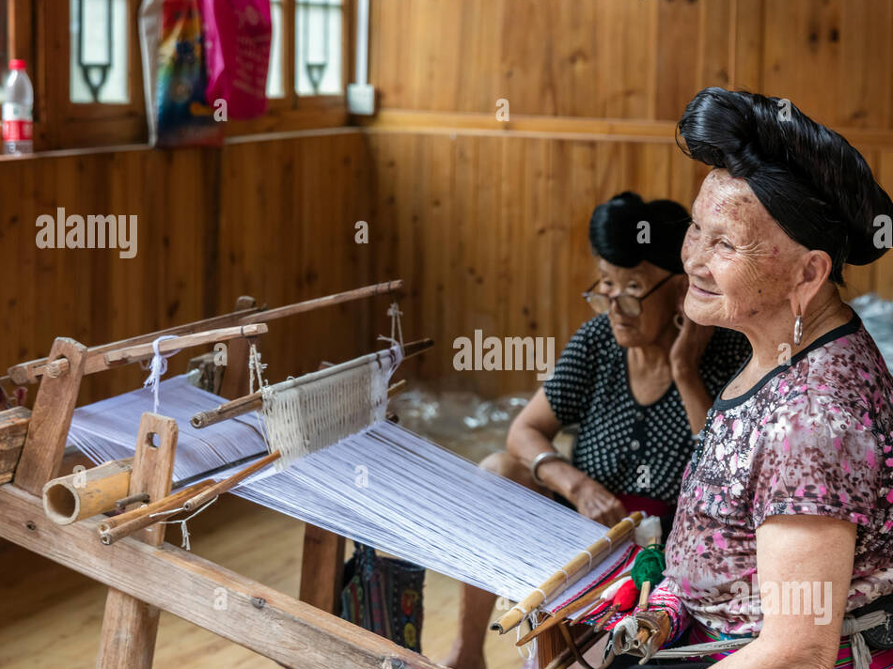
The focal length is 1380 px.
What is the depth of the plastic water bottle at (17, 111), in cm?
367.4
